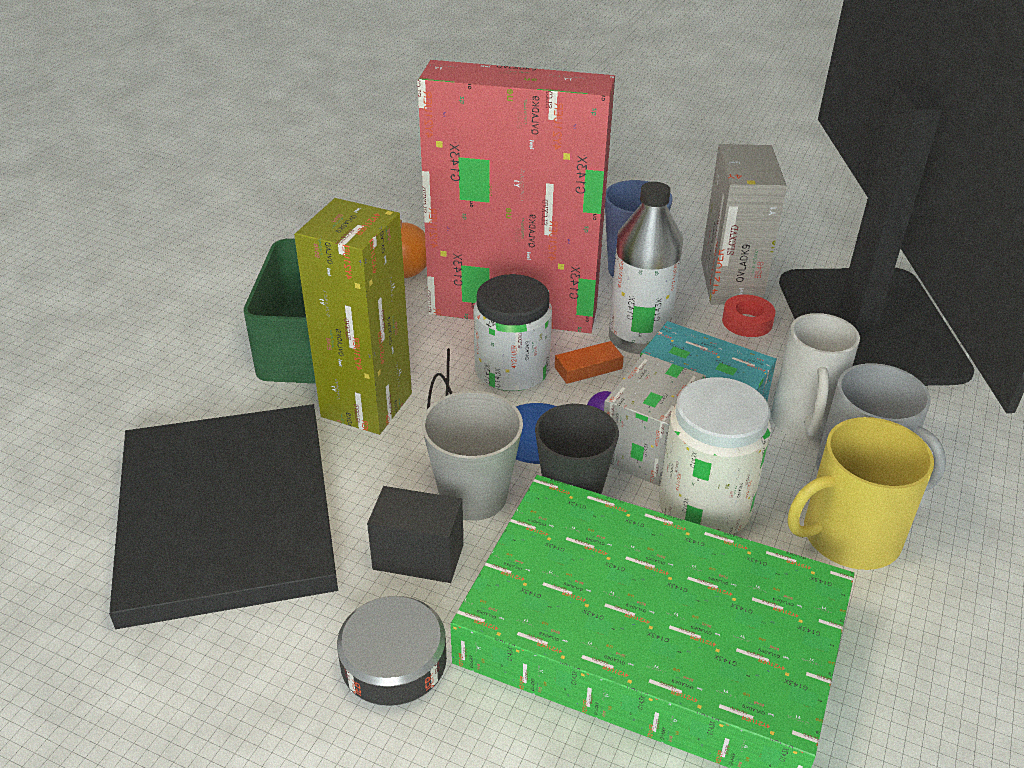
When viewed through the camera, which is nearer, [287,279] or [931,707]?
[931,707]

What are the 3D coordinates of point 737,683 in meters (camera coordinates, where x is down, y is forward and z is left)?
(0.219, 0.744, -0.165)

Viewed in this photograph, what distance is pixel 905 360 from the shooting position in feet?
3.652

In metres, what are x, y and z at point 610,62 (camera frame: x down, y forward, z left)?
(-0.559, 1.768, -0.171)

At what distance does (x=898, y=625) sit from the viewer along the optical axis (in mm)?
852

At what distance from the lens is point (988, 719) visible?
78.4cm

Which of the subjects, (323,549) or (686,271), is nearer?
(323,549)

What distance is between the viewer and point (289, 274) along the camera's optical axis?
1.178 metres

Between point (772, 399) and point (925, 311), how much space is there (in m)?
0.255

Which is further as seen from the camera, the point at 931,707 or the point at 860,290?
the point at 860,290

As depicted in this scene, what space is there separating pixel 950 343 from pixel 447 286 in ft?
1.865

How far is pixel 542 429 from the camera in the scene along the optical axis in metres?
0.929

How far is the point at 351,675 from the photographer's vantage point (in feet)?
2.541

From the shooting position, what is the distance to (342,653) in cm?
78.4

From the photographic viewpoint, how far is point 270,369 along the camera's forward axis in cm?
107.8

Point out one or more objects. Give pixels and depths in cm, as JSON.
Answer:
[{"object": "cup", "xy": [576, 441], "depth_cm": 95.9}]

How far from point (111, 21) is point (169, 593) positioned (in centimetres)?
142.6

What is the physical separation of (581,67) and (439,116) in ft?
2.624
